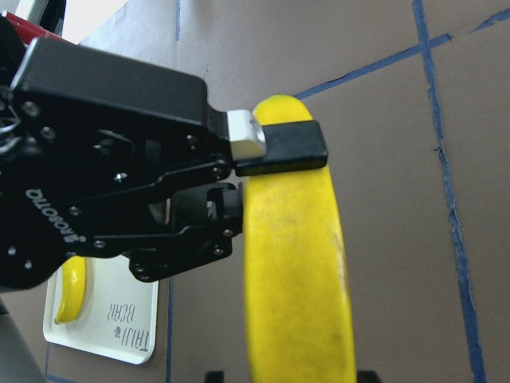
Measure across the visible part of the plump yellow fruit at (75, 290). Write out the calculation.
Physical size ≈ 4.0 cm
Edge pixels: (62, 289), (84, 292)
Apparent size = sqrt((84 - 62)^2 + (292 - 289)^2) = 22 px
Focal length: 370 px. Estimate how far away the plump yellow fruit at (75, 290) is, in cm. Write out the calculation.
Distance = focal length * physical size / apparent size = 370 * 4.0 / 22 = 67.3 cm
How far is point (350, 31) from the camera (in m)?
0.44
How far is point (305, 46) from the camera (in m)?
0.48
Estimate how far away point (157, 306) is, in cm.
56.7
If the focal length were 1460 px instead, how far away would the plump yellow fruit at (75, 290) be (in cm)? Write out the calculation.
Distance = focal length * physical size / apparent size = 1460 * 4.0 / 22 = 265.5 cm
